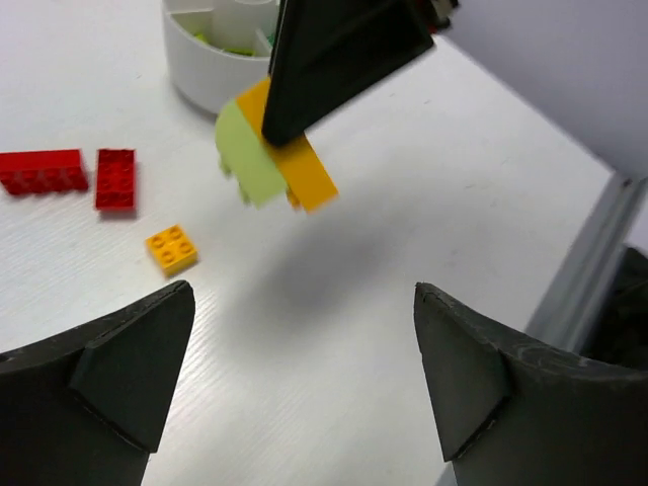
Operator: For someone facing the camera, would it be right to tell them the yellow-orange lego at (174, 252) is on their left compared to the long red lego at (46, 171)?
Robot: Yes
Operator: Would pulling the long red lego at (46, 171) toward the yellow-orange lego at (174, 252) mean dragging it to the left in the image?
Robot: No
